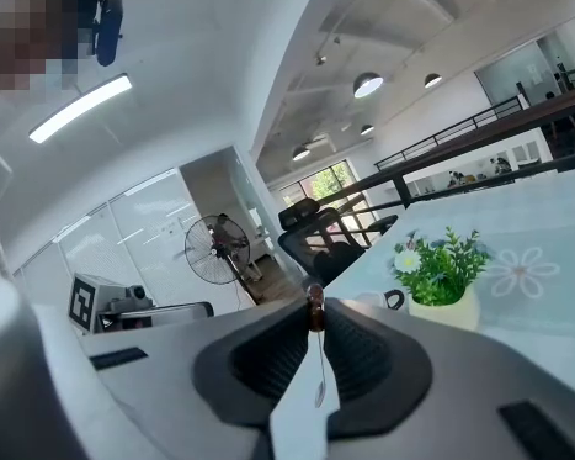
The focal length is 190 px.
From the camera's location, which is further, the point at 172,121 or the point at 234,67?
the point at 172,121

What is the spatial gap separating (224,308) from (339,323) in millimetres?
2873

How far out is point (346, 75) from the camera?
360.7cm

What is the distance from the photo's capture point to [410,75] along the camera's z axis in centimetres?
367.0

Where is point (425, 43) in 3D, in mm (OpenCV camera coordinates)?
(3599, -4970, 2670)

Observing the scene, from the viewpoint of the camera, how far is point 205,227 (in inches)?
97.75

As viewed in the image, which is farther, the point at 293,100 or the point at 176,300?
the point at 293,100

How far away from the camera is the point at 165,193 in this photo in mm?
2443

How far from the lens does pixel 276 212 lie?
2946 millimetres

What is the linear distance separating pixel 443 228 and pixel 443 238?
2.65 inches

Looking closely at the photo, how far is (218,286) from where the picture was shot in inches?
101.54

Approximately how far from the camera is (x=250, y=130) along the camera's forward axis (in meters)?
2.47

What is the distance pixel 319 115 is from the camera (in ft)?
16.47

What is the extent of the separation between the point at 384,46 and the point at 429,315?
215.43 inches

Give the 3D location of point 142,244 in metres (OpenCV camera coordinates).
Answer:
(-2.020, 0.254, 2.333)

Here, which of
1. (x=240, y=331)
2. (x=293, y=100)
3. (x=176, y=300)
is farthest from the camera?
(x=293, y=100)

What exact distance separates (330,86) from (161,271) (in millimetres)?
5238

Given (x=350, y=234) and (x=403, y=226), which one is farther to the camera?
(x=350, y=234)

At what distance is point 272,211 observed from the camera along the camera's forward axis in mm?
2925

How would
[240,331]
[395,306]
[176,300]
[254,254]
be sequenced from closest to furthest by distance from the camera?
[240,331]
[395,306]
[176,300]
[254,254]

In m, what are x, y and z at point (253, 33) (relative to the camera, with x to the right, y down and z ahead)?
(-0.428, -1.919, 1.275)

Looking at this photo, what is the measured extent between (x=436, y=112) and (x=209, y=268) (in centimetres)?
699.7

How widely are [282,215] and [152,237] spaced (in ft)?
6.68
